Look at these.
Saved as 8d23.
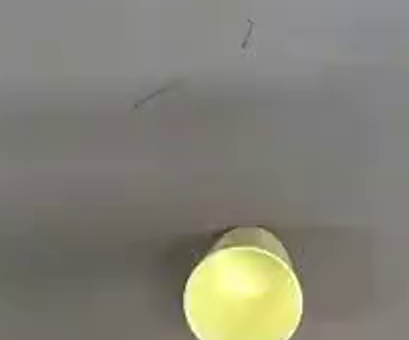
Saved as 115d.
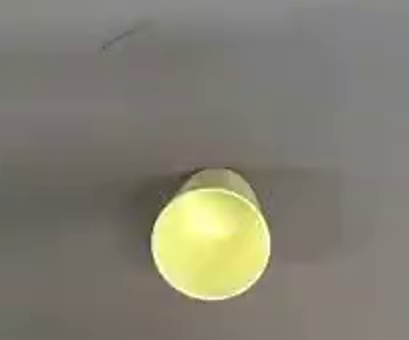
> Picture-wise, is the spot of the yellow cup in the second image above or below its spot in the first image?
above
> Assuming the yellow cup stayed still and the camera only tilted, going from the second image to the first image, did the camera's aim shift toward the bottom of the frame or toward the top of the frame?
toward the top of the frame
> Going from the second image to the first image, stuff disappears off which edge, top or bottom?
bottom
